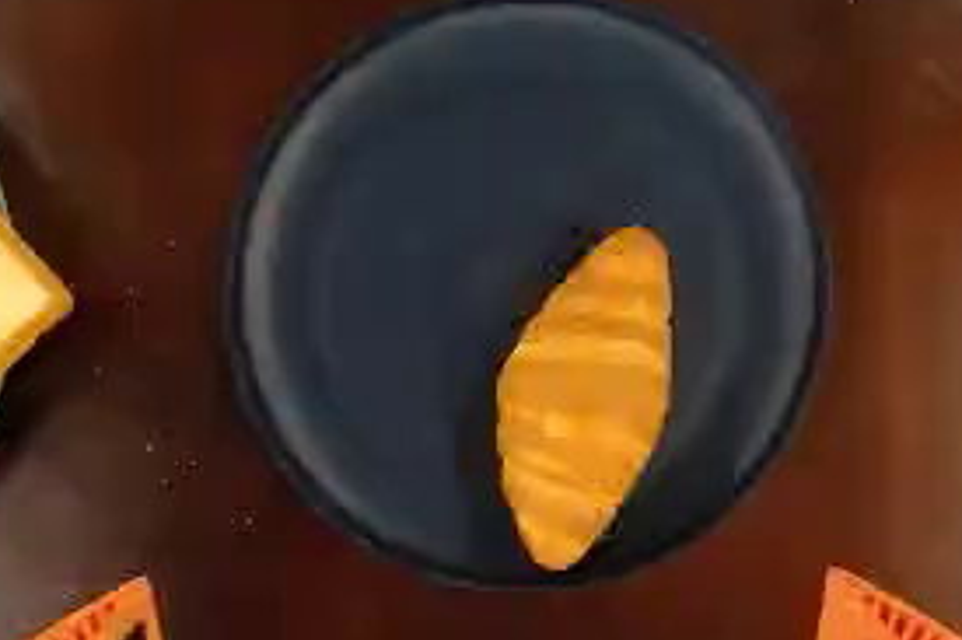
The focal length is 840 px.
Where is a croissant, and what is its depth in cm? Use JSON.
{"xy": [582, 393], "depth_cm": 33.0}
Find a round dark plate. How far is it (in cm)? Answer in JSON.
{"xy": [498, 131], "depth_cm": 36.8}
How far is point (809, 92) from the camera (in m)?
0.37
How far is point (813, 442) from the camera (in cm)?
37.0
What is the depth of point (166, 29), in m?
0.38
